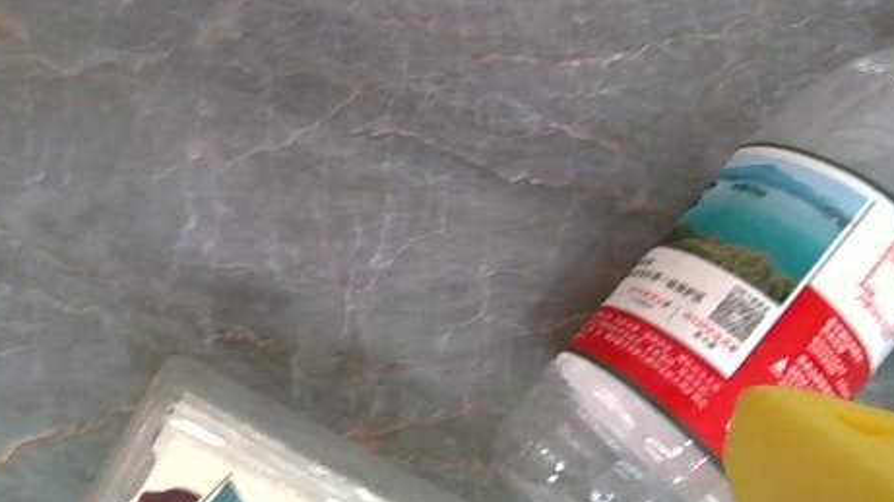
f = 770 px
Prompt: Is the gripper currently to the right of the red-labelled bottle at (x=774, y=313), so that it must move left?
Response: Nope.

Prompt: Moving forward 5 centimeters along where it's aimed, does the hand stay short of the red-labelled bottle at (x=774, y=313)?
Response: Yep.

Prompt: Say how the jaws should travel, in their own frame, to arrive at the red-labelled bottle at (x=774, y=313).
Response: Right: 11.2 centimeters, down: 5.6 centimeters, forward: 9.2 centimeters.

